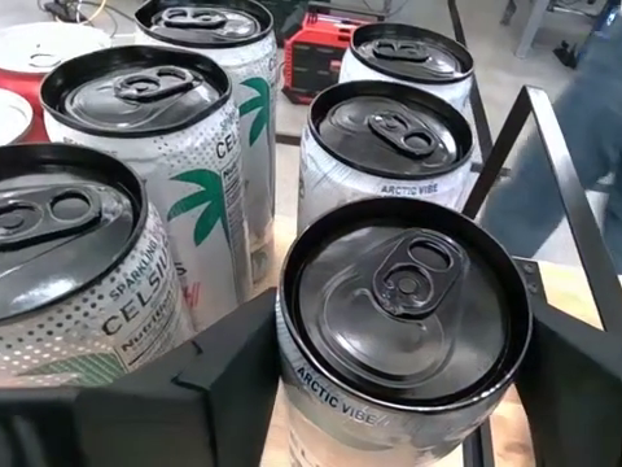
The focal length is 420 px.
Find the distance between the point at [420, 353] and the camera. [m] 0.080m
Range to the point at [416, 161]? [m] 0.117m
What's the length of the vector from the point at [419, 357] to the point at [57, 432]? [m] 0.060m
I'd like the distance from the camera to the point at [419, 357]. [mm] 79mm
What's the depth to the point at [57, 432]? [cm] 3.8cm
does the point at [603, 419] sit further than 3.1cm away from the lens yep
